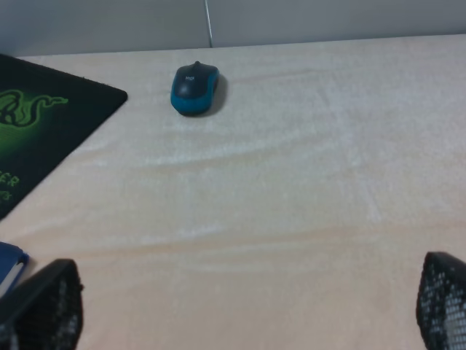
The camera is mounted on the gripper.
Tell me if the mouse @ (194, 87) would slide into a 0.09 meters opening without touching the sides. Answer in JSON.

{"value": true}

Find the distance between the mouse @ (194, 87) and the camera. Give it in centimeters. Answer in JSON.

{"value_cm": 54.7}

